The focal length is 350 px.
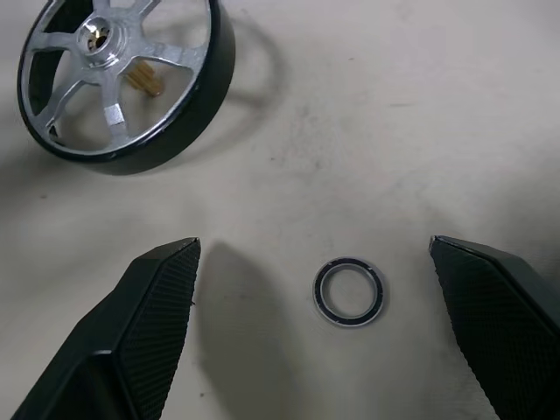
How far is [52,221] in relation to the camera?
0.385 feet

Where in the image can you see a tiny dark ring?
(350, 292)

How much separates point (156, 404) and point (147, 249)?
0.174ft

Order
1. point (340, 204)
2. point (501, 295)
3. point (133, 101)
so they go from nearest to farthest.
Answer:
point (501, 295) → point (340, 204) → point (133, 101)

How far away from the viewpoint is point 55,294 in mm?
106

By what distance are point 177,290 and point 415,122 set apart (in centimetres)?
9.7

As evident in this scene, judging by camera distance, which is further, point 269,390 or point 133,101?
point 133,101

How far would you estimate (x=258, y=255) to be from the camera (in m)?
0.106

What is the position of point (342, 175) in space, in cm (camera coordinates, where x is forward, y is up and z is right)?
(11.5, 1.2, 2.2)

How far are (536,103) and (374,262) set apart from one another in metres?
0.084

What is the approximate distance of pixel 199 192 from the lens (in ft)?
0.385

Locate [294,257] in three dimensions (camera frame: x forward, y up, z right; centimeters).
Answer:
(10.5, -1.4, 0.6)

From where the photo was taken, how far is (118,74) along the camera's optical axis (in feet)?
0.363

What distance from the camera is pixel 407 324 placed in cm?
9.4

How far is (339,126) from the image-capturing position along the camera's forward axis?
12.4 cm

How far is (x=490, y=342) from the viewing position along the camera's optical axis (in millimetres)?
71

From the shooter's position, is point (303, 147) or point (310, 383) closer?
point (310, 383)

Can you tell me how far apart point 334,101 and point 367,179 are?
3.5 centimetres
